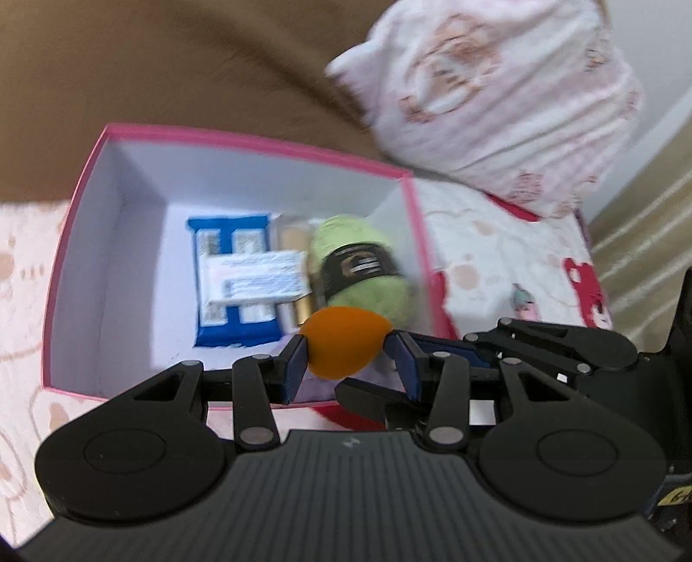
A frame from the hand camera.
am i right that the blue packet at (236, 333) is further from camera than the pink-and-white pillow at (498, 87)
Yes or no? No.
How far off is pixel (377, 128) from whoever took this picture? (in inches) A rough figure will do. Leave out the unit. 13
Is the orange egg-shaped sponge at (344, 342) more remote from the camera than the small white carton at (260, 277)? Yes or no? No.
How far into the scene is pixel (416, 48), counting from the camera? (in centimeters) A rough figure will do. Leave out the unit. 26
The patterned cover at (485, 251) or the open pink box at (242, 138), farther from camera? patterned cover
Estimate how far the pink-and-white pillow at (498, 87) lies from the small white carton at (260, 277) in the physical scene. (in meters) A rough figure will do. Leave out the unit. 0.33
